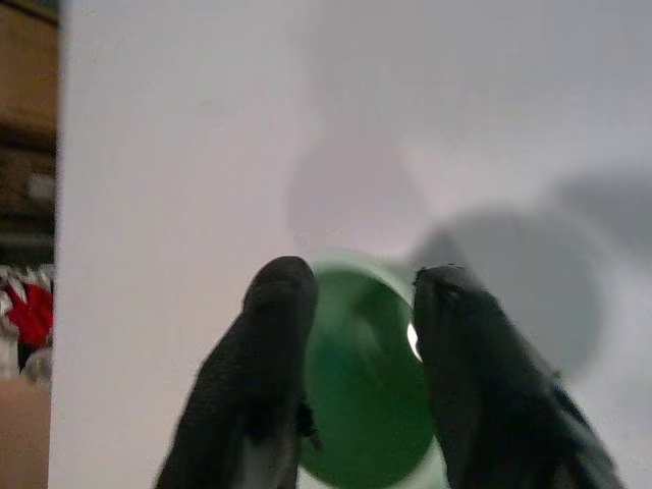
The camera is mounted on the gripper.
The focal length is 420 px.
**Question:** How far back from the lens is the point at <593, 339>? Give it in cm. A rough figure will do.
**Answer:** 18

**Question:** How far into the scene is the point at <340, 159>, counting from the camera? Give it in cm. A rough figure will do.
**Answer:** 25

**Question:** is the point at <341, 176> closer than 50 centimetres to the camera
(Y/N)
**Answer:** Y

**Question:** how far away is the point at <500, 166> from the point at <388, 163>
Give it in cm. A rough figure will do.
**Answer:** 6

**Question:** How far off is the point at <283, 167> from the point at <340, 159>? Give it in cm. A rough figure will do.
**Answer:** 5

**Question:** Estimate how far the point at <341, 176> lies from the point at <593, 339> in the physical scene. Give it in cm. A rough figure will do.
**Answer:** 15

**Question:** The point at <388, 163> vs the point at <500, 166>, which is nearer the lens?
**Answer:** point at <500, 166>

